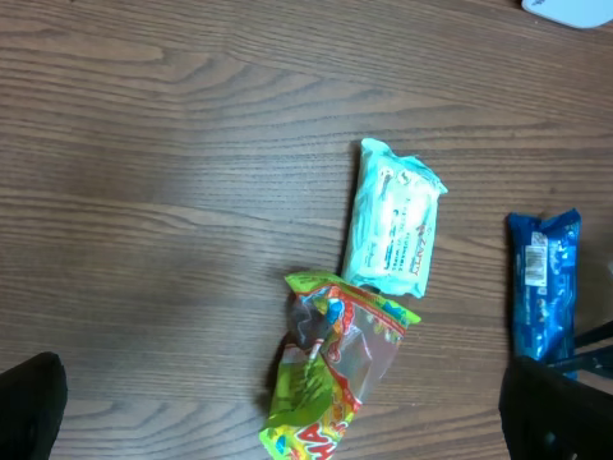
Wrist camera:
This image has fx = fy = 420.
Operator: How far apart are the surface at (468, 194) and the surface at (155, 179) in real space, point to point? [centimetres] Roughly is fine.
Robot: 28 cm.
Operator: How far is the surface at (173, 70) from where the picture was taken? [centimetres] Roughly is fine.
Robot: 32 cm.
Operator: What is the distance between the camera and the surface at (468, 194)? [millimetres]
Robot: 397 mm.
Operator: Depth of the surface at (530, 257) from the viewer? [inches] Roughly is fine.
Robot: 15 in.
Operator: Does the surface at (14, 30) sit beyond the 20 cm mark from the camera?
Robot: Yes.
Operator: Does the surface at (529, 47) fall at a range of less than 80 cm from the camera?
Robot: Yes.
